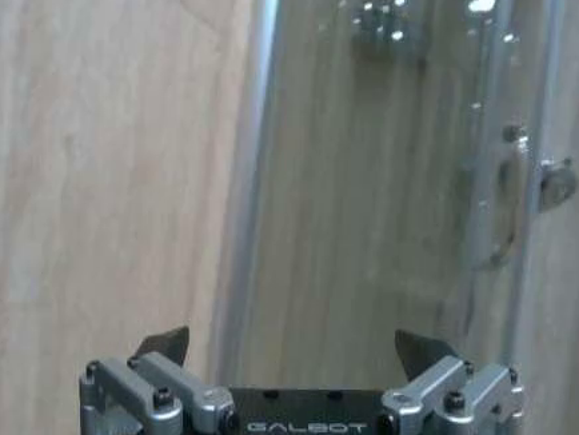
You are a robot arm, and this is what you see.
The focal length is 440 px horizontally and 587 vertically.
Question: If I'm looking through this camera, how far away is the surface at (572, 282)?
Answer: 50.0in

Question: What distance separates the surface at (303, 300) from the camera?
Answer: 27.5in

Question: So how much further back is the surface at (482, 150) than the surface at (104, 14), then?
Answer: 7.7in

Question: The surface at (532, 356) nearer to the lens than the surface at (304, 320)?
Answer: No

